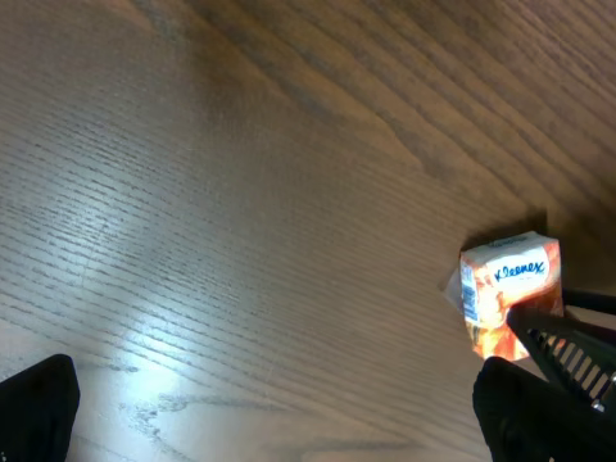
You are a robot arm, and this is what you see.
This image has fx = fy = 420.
1. Is the small orange tissue pack left or right of the robot hand?
right
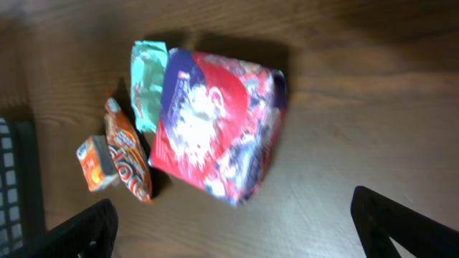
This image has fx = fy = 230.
2. Is the long orange-brown snack bar seen at (126,150) left or right of the robot hand?
left
